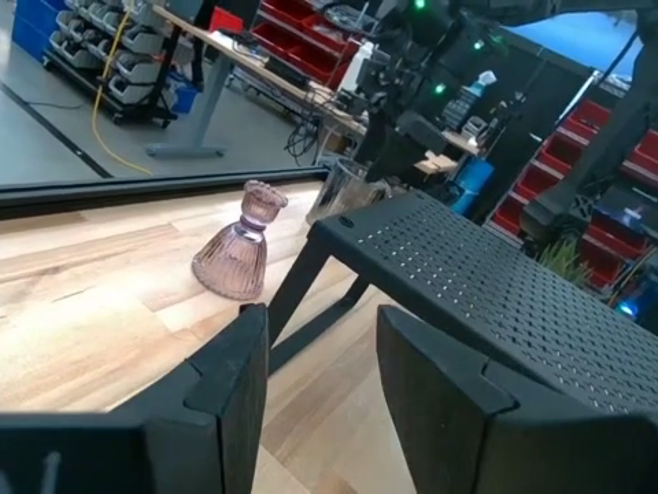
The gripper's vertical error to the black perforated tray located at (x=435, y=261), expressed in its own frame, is 3.9 cm down.
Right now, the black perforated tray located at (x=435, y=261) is 17.1 cm from the gripper tips.
